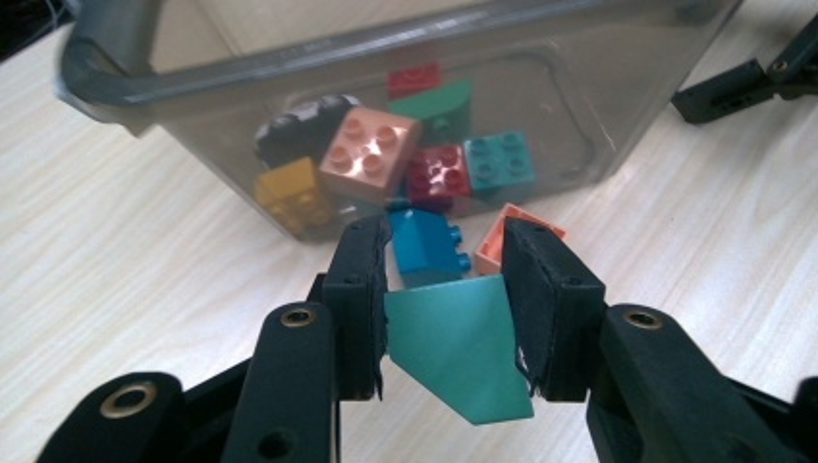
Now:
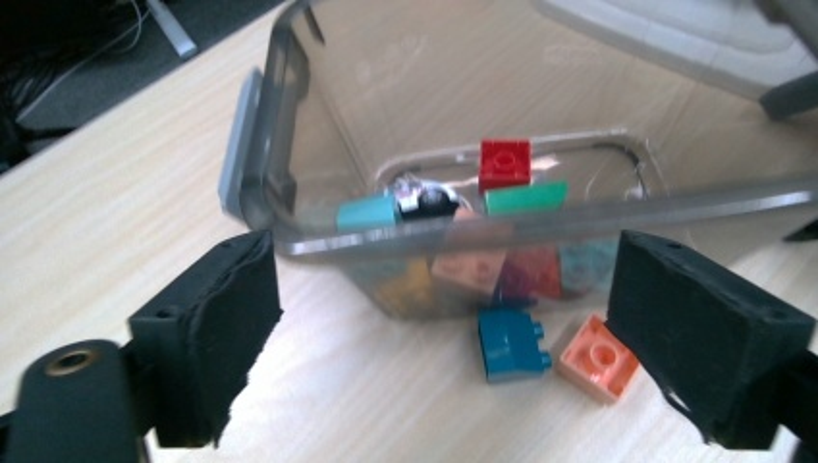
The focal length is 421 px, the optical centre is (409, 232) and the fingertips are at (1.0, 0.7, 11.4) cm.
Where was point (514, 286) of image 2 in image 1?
[419, 186]
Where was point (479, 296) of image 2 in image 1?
[376, 193]
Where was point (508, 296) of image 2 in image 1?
[417, 199]
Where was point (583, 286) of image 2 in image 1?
[494, 184]
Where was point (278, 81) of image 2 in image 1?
out of view
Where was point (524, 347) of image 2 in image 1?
[437, 246]
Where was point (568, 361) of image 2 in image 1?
[488, 256]
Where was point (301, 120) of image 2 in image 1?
[169, 20]
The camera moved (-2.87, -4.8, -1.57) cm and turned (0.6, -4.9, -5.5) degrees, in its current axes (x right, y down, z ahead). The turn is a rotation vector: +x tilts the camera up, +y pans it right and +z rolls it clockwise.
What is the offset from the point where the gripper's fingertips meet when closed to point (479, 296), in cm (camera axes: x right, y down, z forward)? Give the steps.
In image 1: (376, 193)
Lens distortion: small
With the camera's turn undone = (376, 193) rotated by (-0.6, 4.9, 5.5) degrees = (416, 196)
Parallax in y = 196 - 296 = -100 px
Pixels from centre = 196 - 232 = -36 px
Depth = (focal length * move down - pixels from centre * move ahead) / parallax = (421 * (-4.8) - (-36) * (-1.57)) / (-100) = (-2020.8 - 56.52) / (-100) = -2077.32 / (-100) = 20.8 cm
Right of the camera = (x - centre x) * depth / focal length = (479 - 409) * 20.8 / 421 = 3.5 cm
Down from the camera = (y - centre y) * depth / focal length = (296 - 232) * 20.8 / 421 = 3.2 cm
Offset = (right, down, depth) - fingertips = (3.5, 3.2, 20.8) - (1.0, 0.7, 11.4) = (2.5, 2.5, 9.4) cm
Would closing now pinch that exact spot? no
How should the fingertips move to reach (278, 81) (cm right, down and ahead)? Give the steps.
In image 1: out of view, so can't triangulate
Estimated depth: about 18.7 cm
Right of the camera = (x - centre x) * depth / focal length = (278 - 409) * 18.7 / 421 = -5.8 cm
Down from the camera = (y - centre y) * depth / focal length = (81 - 232) * 18.7 / 421 = -6.7 cm
Offset = (right, down, depth) - fingertips = (-5.8, -6.7, 18.7) - (1.0, 0.7, 11.4) = (-6.8, -7.4, 7.3) cm
Would closing now pinch that exact spot? no
